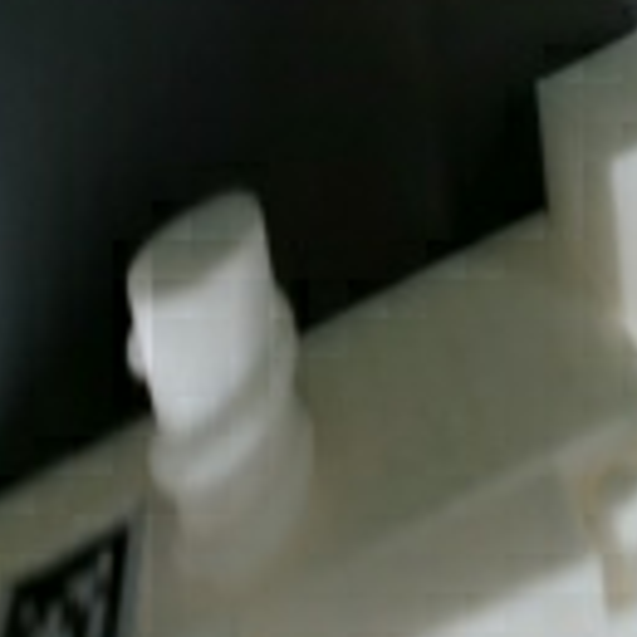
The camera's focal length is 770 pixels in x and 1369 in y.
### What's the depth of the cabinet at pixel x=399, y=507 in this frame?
The distance from the camera to the cabinet at pixel x=399, y=507 is 10.7 cm.

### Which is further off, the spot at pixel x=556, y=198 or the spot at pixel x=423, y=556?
Of the spot at pixel x=556, y=198 and the spot at pixel x=423, y=556, the camera is farther from the spot at pixel x=556, y=198.

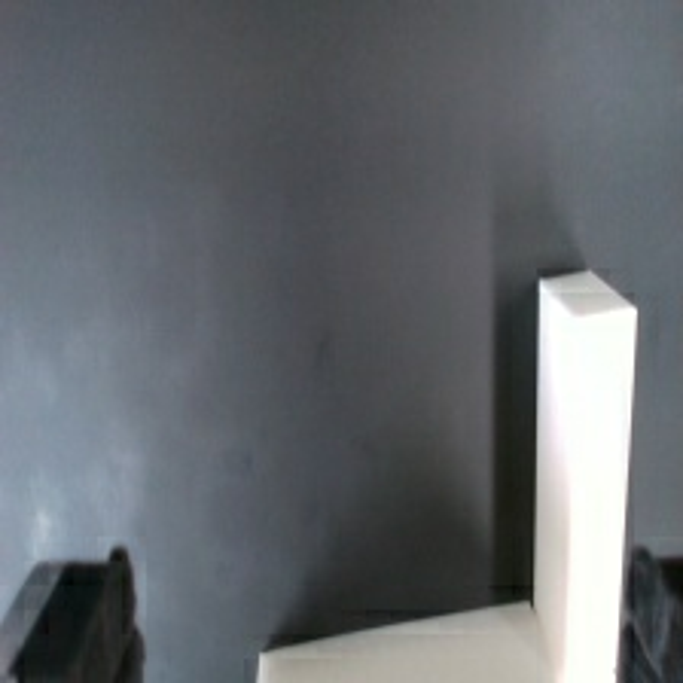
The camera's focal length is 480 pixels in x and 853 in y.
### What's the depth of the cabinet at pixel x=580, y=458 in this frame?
The distance from the camera to the cabinet at pixel x=580, y=458 is 16.9 cm.

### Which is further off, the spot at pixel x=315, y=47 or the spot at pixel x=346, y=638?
Of the spot at pixel x=315, y=47 and the spot at pixel x=346, y=638, the camera is farther from the spot at pixel x=346, y=638.

